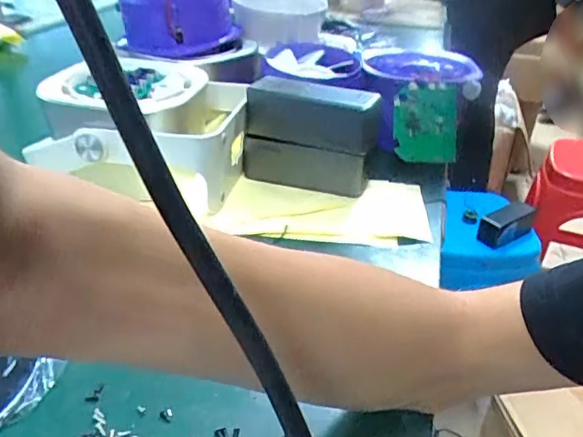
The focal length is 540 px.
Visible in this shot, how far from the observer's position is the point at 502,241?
3.579ft

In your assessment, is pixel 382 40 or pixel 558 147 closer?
pixel 382 40

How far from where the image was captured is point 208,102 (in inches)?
24.00

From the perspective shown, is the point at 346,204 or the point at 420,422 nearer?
the point at 420,422

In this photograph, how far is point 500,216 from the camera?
1.09 metres

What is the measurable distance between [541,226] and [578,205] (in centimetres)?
10.4

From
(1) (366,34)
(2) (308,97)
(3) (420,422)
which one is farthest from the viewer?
(1) (366,34)

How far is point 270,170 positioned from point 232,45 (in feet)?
0.78

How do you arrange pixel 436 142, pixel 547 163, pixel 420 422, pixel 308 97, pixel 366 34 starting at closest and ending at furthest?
pixel 420 422
pixel 308 97
pixel 436 142
pixel 366 34
pixel 547 163

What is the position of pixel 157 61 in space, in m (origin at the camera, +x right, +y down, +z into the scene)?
(-0.143, -0.168, 0.581)

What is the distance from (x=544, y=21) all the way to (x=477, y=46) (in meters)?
0.36

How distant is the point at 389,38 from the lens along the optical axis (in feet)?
4.13

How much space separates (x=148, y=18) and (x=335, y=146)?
0.790ft

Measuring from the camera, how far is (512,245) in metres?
1.09

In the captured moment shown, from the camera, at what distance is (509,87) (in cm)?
208.9

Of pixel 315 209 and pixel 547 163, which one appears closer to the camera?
pixel 315 209

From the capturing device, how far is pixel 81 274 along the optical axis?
14.3cm

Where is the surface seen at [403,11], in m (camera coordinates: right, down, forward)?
(0.294, -0.547, 1.416)

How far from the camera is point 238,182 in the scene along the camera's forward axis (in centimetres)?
59.0

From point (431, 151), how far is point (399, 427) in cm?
35.4

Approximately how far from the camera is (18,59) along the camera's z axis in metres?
0.95

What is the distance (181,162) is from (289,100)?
0.12 metres

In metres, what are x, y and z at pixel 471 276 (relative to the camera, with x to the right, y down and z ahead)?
(0.360, 0.116, 1.074)
